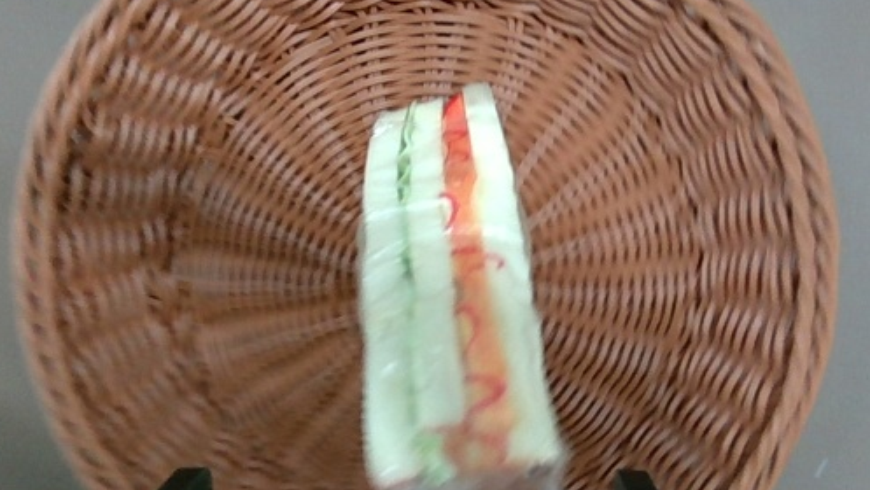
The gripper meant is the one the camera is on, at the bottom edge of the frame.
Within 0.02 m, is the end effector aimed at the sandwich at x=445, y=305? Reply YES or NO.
NO
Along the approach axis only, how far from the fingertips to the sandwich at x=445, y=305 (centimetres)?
around 2 cm
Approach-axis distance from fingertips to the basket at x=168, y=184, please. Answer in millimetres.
around 125 mm
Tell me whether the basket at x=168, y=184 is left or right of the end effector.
left
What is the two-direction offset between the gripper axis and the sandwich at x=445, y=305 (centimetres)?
right by 1 cm; up by 4 cm
